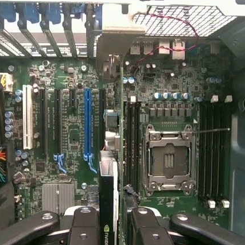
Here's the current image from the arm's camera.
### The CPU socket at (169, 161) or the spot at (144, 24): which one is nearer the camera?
The spot at (144, 24), I think.

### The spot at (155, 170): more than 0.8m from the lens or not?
no

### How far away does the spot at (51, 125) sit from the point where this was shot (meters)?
About 0.307m.

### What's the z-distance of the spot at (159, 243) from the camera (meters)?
Looks like 0.080m.

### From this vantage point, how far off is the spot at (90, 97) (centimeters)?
I'd say 30.9cm.

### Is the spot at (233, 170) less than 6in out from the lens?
no

